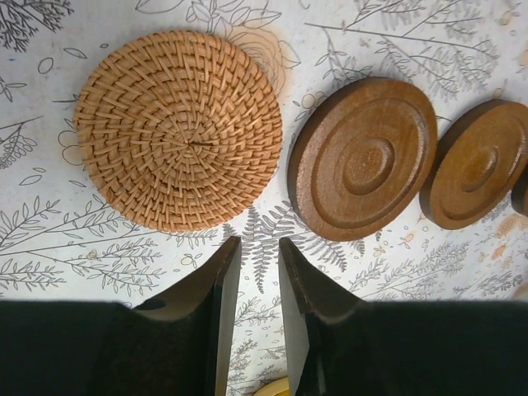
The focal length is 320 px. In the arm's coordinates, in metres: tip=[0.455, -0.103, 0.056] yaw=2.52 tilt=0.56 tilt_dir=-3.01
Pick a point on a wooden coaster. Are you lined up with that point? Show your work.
Wooden coaster: pixel (361, 158)
Where the gripper would land: (231, 206)
Offset right in the picture ≈ 0.088 m
Offset up in the picture ≈ 0.014 m
Picture right, in the arm's axes = (cos(yaw), sin(yaw)) = (cos(2.52), sin(2.52)) = (-0.813, 0.582)
Picture up, in the arm's axes = (-sin(yaw), cos(yaw)) = (-0.582, -0.813)
Move = offset right * picture right + offset up * picture up = 0.088 * (-0.813, 0.582) + 0.014 * (-0.582, -0.813) = (-0.080, 0.040) m
Target = tip + move = (0.455, -0.103) + (-0.080, 0.040) = (0.375, -0.063) m
Distance to move = sqrt((-0.080)^2 + 0.040^2) = 0.089 m
Lined up (within 0.02 m)? 0.089 >= 0.02, so no
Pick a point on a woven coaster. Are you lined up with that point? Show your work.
Woven coaster: pixel (176, 119)
Where the gripper would land: (231, 206)
Offset right in the picture ≈ -0.024 m
Offset up in the picture ≈ 0.051 m
Picture right, in the arm's axes = (cos(yaw), sin(yaw)) = (cos(2.52), sin(2.52)) = (-0.813, 0.582)
Picture up, in the arm's axes = (-sin(yaw), cos(yaw)) = (-0.582, -0.813)
Move = offset right * picture right + offset up * picture up = -0.024 * (-0.813, 0.582) + 0.051 * (-0.582, -0.813) = (-0.010, -0.055) m
Target = tip + move = (0.455, -0.103) + (-0.010, -0.055) = (0.445, -0.158) m
Distance to move = sqrt((-0.010)^2 + (-0.055)^2) = 0.056 m
Lined up (within 0.02 m)? 0.056 >= 0.02, so no
